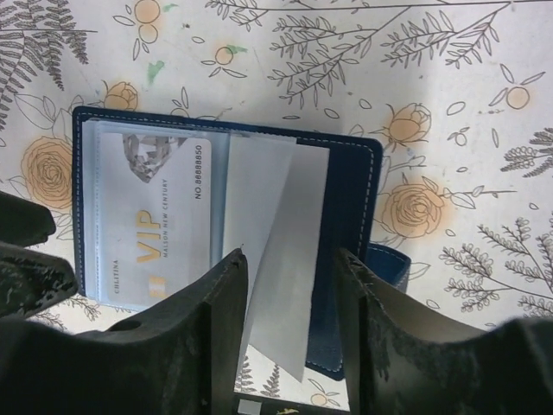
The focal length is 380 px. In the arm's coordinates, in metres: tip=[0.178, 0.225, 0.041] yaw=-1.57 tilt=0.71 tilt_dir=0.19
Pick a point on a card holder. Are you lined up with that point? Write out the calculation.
Card holder: at (340, 159)
Going straight down, the gripper lands at: (290, 257)
Offset right in the image ≈ 0.020 m
Offset up in the image ≈ 0.039 m
Image right, in the arm's axes = (cos(yaw), sin(yaw)) = (cos(-1.57), sin(-1.57)) = (0.001, -1.000)
Image up, in the arm's axes = (-sin(yaw), cos(yaw)) = (1.000, 0.001)
Move = offset right * image right + offset up * image up = 0.020 * (0.001, -1.000) + 0.039 * (1.000, 0.001) = (0.039, -0.020) m
New position = tip + move = (0.178, 0.225) + (0.039, -0.020) = (0.217, 0.205) m
Distance to move = sqrt(0.039^2 + (-0.020)^2) = 0.044 m
Lined up (within 0.02 m)? 0.044 >= 0.02, so no
